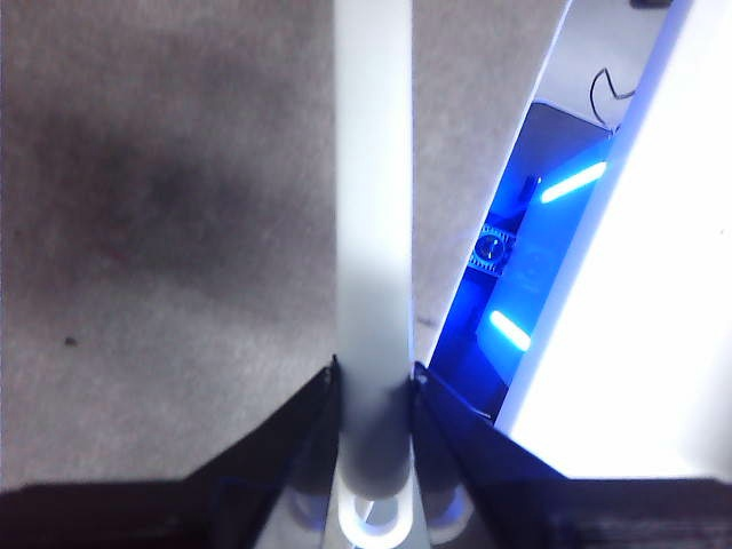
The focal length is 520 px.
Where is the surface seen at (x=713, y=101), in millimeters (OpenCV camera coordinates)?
(155, -80, 239)

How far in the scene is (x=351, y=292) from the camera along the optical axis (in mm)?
117

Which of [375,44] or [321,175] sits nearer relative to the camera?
[375,44]

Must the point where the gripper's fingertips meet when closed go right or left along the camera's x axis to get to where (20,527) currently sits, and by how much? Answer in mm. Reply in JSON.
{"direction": "left", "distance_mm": 36}

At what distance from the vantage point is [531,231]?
0.772 meters

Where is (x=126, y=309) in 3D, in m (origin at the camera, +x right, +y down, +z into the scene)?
(-0.110, 0.015, 0.230)

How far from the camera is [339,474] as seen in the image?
0.125m

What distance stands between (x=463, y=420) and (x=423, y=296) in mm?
140

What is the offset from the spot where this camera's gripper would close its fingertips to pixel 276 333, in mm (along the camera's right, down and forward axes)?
(-44, -1, 102)

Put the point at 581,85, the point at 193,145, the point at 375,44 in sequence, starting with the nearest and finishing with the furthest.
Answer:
1. the point at 375,44
2. the point at 193,145
3. the point at 581,85

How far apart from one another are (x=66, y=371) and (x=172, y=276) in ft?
0.205

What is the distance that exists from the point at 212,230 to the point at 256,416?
0.087 metres

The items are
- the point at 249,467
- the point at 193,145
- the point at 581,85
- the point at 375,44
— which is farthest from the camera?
the point at 581,85

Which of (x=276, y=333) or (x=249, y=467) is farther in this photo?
(x=276, y=333)

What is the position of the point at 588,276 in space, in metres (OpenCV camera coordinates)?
(0.098, 0.000, 0.239)

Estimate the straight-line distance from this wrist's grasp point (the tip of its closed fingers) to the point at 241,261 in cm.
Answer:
12.0

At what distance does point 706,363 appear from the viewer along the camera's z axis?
24.5cm

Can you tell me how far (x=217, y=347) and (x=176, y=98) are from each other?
11.0 centimetres

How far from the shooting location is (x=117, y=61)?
8.81 inches

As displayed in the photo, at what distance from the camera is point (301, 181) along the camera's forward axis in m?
0.231

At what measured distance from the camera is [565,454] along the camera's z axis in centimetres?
24.6

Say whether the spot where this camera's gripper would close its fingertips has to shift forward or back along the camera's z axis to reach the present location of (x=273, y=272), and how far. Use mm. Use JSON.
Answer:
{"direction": "forward", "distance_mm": 100}

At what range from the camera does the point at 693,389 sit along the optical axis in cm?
24.6

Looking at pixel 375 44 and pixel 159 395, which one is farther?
pixel 159 395

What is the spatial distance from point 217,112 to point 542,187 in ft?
2.207

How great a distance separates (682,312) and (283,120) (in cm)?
20.2

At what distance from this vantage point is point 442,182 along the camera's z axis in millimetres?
234
